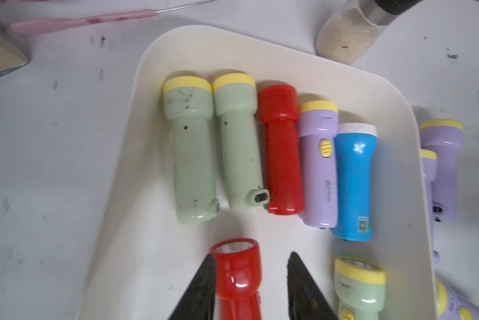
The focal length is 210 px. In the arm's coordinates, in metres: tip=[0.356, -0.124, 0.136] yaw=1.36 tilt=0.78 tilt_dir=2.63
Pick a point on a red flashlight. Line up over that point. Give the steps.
Red flashlight: pixel (277, 97)
Going straight down, the gripper lands at: (217, 230)
Offset right in the picture: about 0.051 m
Offset up in the picture: about 0.120 m
Picture right, in the arm's axes = (cos(yaw), sin(yaw)) = (cos(1.36), sin(1.36)) = (0.209, 0.978)
Picture up, in the arm's axes = (-sin(yaw), cos(yaw)) = (-0.978, 0.209)
Move = offset right * picture right + offset up * picture up = 0.051 * (0.209, 0.978) + 0.120 * (-0.978, 0.209) = (-0.107, 0.075) m
Target = tip + move = (0.356, -0.124) + (-0.107, 0.075) = (0.249, -0.049) m
Distance to move = sqrt((-0.107)^2 + 0.075^2) = 0.131 m
Lined up to begin with (within 0.02 m)? 0.131 >= 0.02, so no
